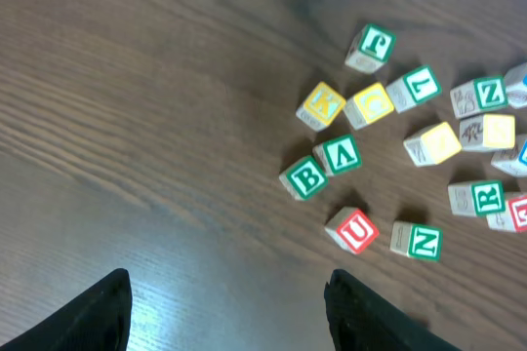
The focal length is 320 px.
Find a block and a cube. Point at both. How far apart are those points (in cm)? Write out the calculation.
Block: at (320, 107), depth ~ 28.9 cm
Cube: at (371, 50), depth ~ 29.3 cm
Offset across the image ~ 7.4 cm
Depth offset = 29.3 - 28.9 = 0.4 cm
Straight-line distance = sqrt(offset across the image**2 + depth offset**2) = sqrt(7.4**2 + 0.4**2) = 7.4 cm
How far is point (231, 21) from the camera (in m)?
0.321
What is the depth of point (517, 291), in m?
0.316
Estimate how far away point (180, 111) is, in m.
0.315
